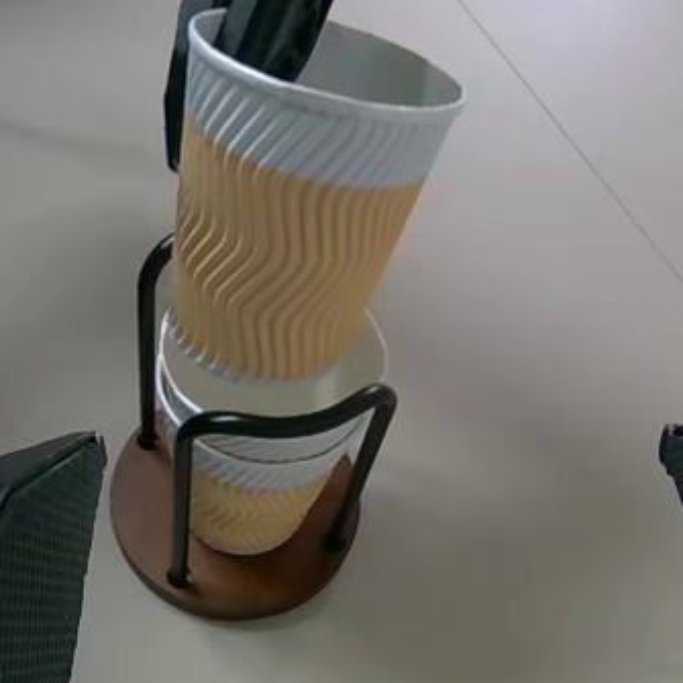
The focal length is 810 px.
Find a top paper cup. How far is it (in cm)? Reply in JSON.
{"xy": [304, 172], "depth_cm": 18.4}
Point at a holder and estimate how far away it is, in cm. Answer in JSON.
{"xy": [215, 584], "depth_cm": 31.4}
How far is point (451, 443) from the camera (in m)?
0.380
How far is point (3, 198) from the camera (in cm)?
42.9
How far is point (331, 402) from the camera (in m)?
0.248
